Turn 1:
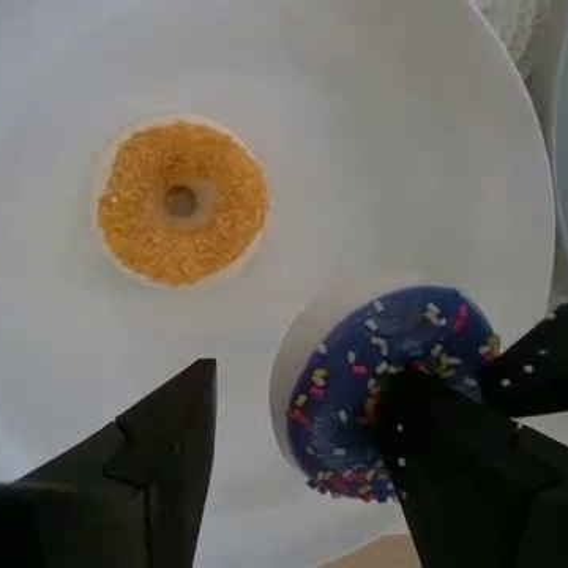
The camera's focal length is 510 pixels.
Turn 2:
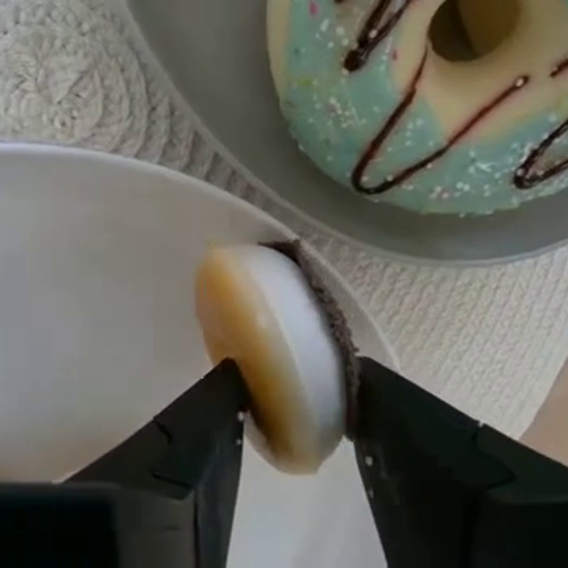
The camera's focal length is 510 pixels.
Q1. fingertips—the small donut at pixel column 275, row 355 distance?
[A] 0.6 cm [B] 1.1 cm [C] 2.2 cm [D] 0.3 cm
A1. C

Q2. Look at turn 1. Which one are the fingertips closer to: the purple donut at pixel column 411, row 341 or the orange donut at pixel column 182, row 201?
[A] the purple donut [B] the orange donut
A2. A

